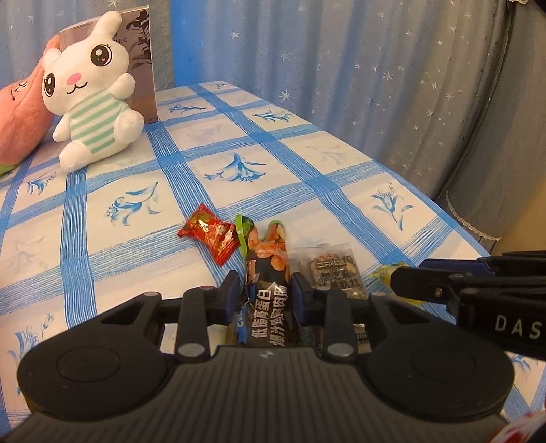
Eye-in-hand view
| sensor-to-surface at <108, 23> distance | 20 centimetres |
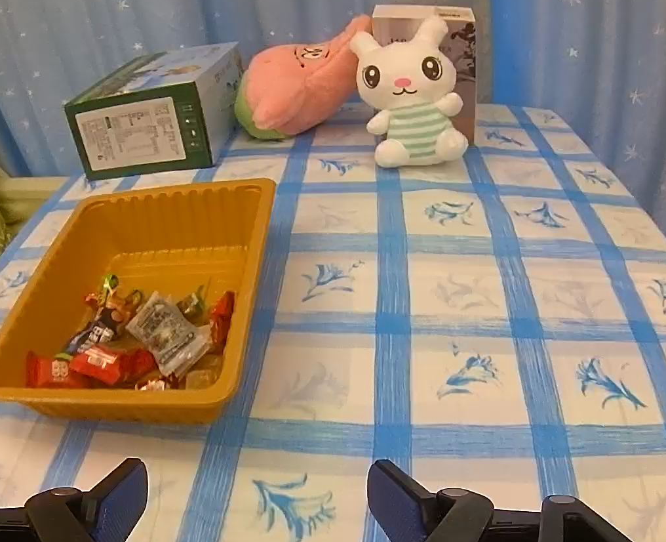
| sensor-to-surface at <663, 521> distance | 25 centimetres |
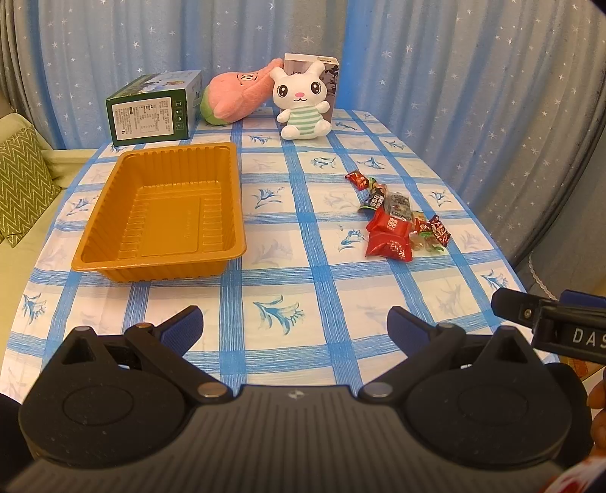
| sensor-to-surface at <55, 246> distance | 34 centimetres |
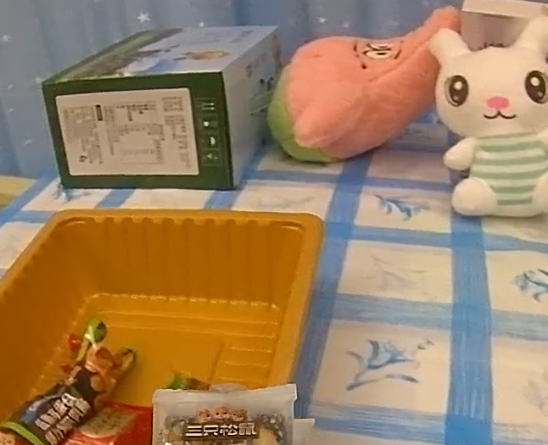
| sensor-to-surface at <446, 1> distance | 85 centimetres |
